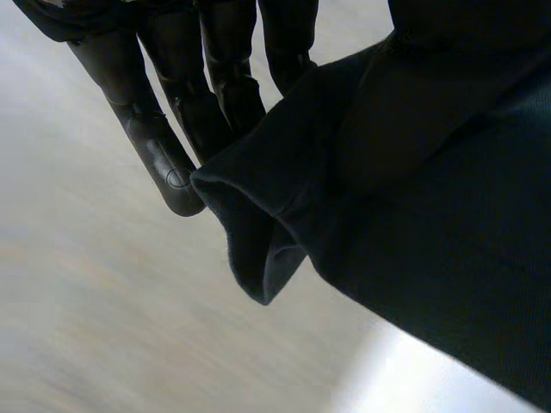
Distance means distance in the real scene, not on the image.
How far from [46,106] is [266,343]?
1.736ft

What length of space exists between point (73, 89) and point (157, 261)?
32.0cm

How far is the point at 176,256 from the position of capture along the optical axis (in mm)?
546

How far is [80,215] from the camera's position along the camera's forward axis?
537 millimetres

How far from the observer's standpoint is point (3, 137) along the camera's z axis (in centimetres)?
53.7

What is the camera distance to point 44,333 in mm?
514

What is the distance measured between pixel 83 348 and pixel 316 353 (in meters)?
0.367

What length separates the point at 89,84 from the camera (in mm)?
559

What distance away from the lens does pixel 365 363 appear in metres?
0.561

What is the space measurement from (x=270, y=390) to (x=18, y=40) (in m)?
0.708

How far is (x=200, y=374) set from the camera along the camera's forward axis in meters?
0.532

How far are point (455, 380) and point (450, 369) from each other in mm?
19

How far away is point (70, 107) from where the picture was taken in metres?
0.552

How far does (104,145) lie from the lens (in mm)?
552

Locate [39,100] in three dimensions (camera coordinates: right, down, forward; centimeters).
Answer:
(-38.9, -17.9, 54.9)

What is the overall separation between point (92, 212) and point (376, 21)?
23.74 inches

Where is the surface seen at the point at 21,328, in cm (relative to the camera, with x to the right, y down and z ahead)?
(-38.8, 18.2, 51.1)

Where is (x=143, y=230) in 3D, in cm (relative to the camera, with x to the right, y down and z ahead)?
(-21.5, 3.4, 54.5)
